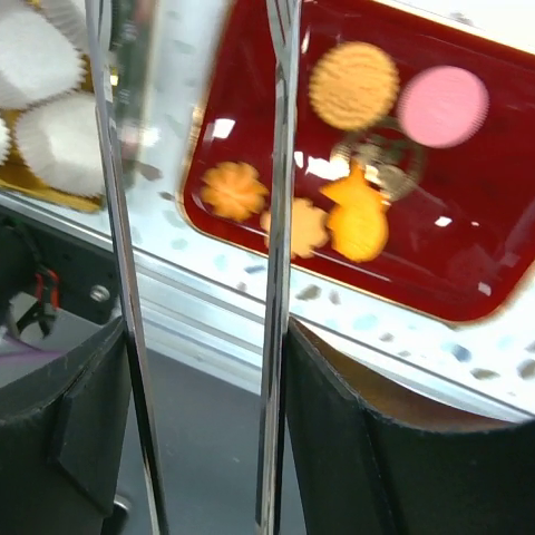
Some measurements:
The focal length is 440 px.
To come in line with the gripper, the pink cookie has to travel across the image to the left.
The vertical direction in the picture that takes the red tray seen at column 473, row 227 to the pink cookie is up.
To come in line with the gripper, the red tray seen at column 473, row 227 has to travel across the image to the left.
